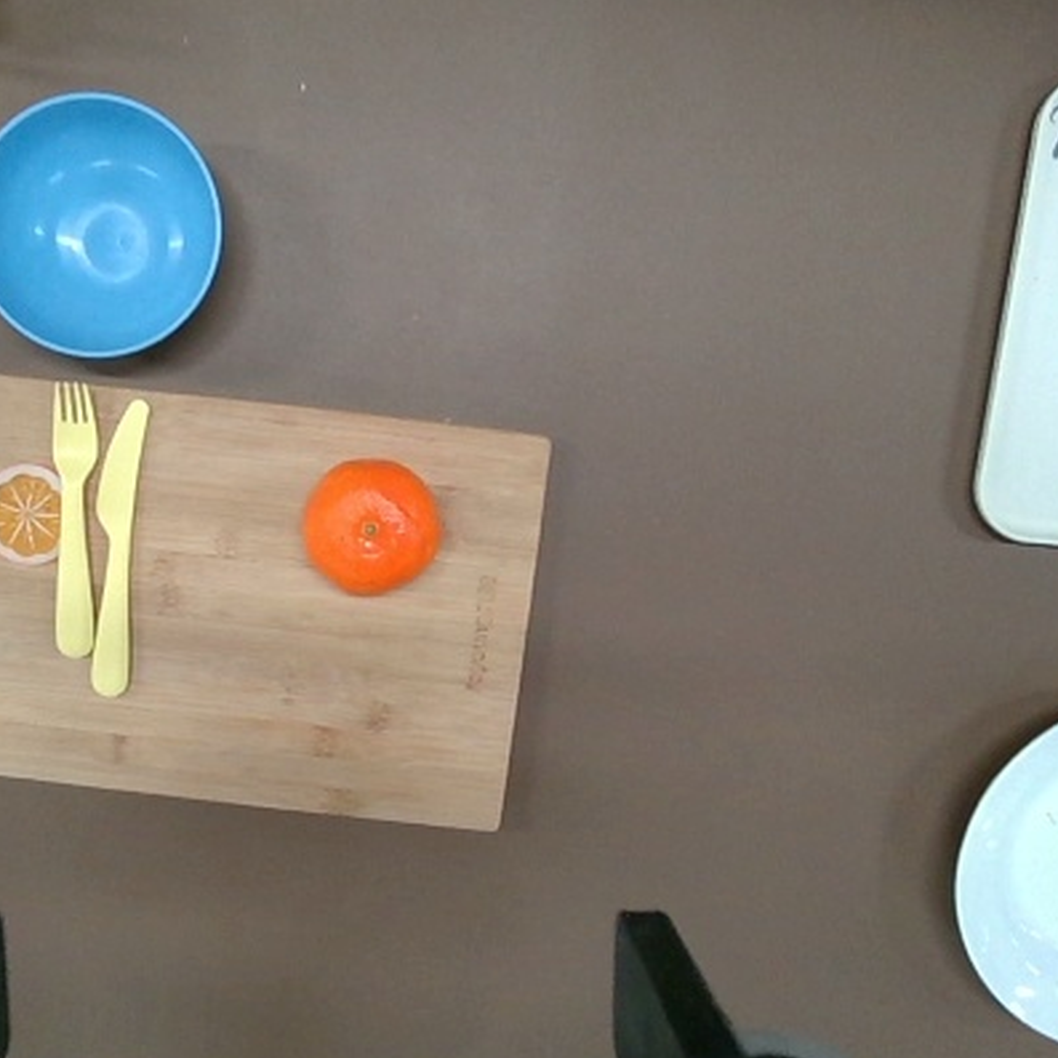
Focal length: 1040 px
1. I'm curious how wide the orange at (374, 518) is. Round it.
About 0.07m, judging by the image.
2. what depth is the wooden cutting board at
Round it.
It's about 0.61m away.
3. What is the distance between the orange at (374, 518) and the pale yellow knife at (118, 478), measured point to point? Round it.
The distance is about 0.16m.
